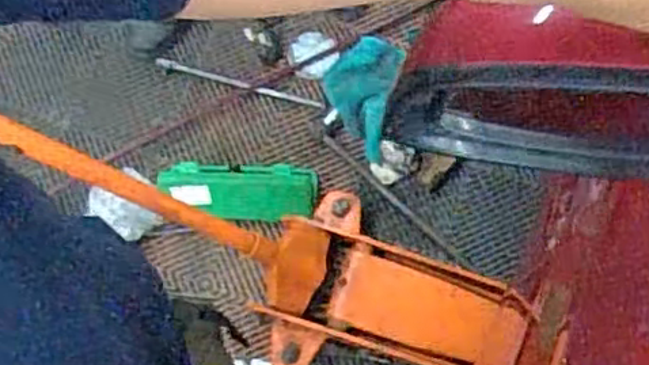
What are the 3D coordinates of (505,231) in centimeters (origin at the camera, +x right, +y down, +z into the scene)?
(34.5, 9.3, 149.0)

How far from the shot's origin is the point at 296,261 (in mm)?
1399

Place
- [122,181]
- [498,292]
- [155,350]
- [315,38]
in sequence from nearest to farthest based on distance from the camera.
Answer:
[155,350] → [122,181] → [498,292] → [315,38]

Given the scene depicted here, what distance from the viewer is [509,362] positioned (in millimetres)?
1378

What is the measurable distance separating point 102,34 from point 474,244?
2.875 ft

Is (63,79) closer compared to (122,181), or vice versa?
(122,181)

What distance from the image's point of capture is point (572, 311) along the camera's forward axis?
1.371 meters

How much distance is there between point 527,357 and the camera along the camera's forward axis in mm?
1368

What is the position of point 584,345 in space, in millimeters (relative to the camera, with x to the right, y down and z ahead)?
(452, 284, 1352)

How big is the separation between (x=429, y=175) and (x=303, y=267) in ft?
1.078

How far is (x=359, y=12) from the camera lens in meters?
1.586

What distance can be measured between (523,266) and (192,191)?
0.627 meters

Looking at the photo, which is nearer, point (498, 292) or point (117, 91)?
point (498, 292)

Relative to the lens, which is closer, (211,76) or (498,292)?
(498,292)

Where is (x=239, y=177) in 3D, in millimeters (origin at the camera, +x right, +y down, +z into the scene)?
(-156, -10, 1495)

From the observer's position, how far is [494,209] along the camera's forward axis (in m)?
1.501

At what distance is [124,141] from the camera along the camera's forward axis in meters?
1.676

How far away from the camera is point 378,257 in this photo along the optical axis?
140.3 cm

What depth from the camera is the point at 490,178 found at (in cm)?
150.0

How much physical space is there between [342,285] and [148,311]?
805 millimetres

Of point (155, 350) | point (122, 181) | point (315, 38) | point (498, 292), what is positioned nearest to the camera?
point (155, 350)

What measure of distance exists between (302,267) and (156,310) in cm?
78.7

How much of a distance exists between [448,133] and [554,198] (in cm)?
108.6
